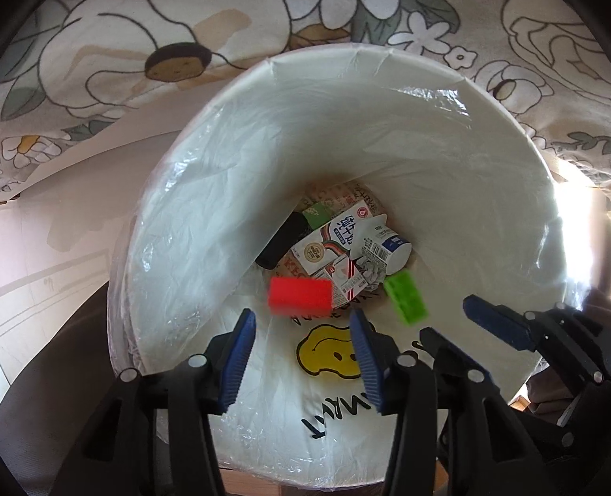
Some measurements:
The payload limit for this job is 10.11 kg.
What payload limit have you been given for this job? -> The payload limit is 10.11 kg.
Given the black cylinder at (282,242) and the white bin at (381,72), return the one closer to the camera. -> It looks like the white bin is nearer.
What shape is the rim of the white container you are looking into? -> Round, like a circle
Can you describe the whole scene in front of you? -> I am looking down into a round white bin lined with clear plastic, with a few small things at the bottom, including a white box, a black object and a small white container. A red block and a bright green block are also in view, along with a yellow smiley face drawing. Floral fabric is visible beyond the bin, and my black fingers with blue pads reach in from the lower edge.
Could you estimate how far the spot at (334,238) is from the camera? -> Roughly 323 millimetres.
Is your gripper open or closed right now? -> My gripper is open.
